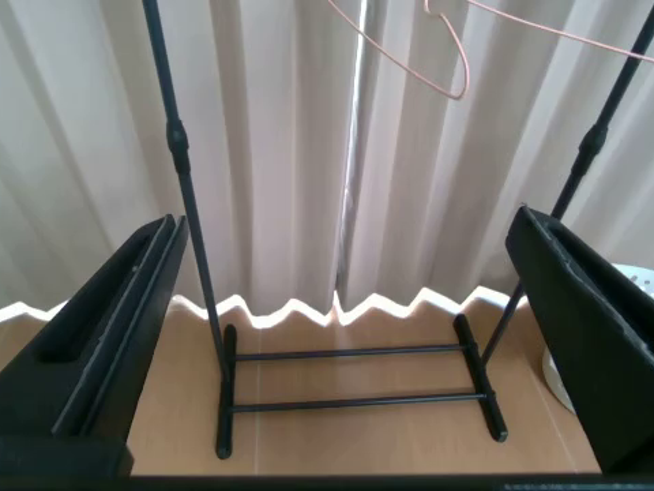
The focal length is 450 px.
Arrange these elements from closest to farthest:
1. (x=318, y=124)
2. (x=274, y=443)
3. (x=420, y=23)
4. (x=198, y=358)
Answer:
(x=420, y=23) → (x=318, y=124) → (x=274, y=443) → (x=198, y=358)

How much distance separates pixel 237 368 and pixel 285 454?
0.305 meters

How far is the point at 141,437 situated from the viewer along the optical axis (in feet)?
3.997

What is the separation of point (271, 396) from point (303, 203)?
0.575 metres

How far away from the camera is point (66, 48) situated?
856 mm

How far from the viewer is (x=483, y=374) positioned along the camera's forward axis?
135.6 centimetres

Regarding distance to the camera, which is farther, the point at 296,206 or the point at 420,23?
the point at 296,206

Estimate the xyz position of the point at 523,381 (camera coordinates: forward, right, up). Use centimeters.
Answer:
(138.4, 60.5, -41.8)

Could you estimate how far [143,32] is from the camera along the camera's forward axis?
0.849 metres

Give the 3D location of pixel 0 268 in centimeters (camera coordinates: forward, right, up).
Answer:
(132.3, -99.6, -6.9)

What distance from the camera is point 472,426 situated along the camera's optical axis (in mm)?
1275

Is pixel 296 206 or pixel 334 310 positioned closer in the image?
pixel 296 206

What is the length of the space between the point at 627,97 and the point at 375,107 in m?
0.588

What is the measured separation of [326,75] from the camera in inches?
37.27

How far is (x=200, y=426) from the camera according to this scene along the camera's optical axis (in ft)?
4.092

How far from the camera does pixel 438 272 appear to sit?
59.13 inches

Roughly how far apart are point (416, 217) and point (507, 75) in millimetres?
422

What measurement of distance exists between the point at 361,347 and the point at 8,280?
1141 mm

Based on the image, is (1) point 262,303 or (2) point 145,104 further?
(1) point 262,303

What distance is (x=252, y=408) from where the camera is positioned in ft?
4.186

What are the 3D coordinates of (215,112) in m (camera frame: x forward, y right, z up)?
(0.994, -0.249, 0.299)

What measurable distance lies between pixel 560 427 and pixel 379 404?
1.696ft

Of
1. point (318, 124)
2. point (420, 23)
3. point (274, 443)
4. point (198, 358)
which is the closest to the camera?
point (420, 23)
